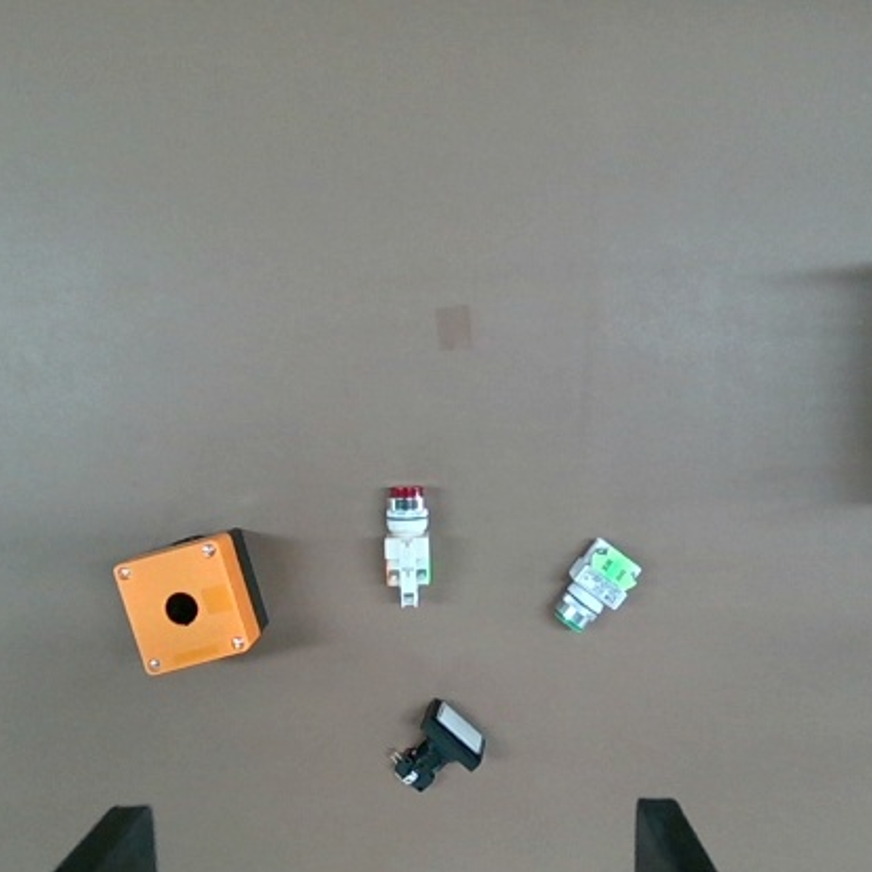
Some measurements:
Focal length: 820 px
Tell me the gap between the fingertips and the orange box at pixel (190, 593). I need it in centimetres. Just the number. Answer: 40.0
